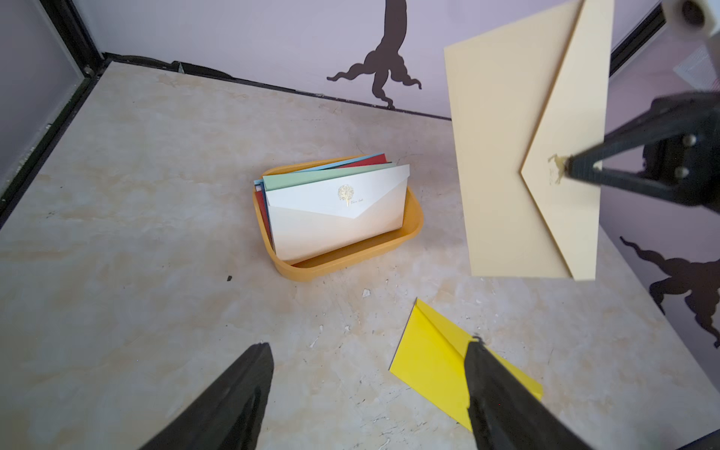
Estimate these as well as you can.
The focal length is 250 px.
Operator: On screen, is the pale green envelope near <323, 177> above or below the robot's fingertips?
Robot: In the photo, the pale green envelope near <323, 177> is above the robot's fingertips.
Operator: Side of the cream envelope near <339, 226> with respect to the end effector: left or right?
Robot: Left!
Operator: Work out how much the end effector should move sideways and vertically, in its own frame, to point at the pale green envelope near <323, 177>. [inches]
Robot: It's 2.2 inches left and 1.2 inches down in the gripper's frame.
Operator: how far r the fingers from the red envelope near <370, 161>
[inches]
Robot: I'd put it at 14.0 inches.
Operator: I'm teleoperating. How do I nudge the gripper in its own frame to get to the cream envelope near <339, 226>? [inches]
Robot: The hand-frame displacement from the fingertips to the cream envelope near <339, 226> is 1.3 inches left, 3.7 inches down and 10.3 inches forward.
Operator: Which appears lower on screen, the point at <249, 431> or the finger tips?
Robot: The point at <249, 431> is lower in the camera image.
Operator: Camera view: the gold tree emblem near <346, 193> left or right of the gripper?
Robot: Should be left.
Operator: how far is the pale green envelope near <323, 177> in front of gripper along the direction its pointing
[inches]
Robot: 11.2 inches forward.
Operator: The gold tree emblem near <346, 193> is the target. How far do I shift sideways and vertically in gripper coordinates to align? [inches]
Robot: The sideways and vertical offset from the gripper's axis to the gold tree emblem near <346, 193> is 0.9 inches left and 1.8 inches down.
